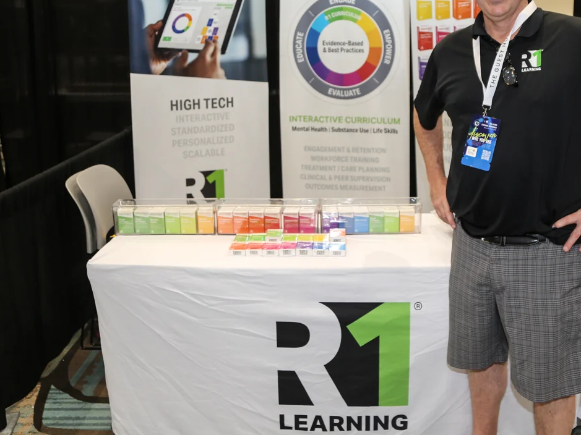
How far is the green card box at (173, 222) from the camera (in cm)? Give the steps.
Opposite edges: (171, 206), (173, 234)
Actual span ≈ 9.9 cm
Span in the image = √((173 − 171)² + (234 − 206)²) = 28 px
Focal length ≈ 650 px
Depth = focal length × actual span ÷ span in the image = 650 × 9.9 ÷ 28 = 229.8 cm
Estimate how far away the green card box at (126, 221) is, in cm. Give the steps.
Opposite edges: (125, 205), (126, 234)
Actual span ≈ 10.4 cm
Span in the image = √((126 − 125)² + (234 − 205)²) = 29 px
Depth = focal length × actual span ÷ span in the image = 650 × 10.4 ÷ 29 = 233.1 cm
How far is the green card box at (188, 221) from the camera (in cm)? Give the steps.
Opposite edges: (188, 205), (188, 234)
Actual span ≈ 10.2 cm
Span in the image = 234 − 205 = 29 px
Depth = focal length × actual span ÷ span in the image = 650 × 10.2 ÷ 29 = 228.6 cm
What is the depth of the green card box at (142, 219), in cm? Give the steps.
Opposite edges: (142, 205), (142, 234)
Actual span ≈ 10.3 cm
Span in the image = 234 − 205 = 29 px
Depth = focal length × actual span ÷ span in the image = 650 × 10.3 ÷ 29 = 230.9 cm
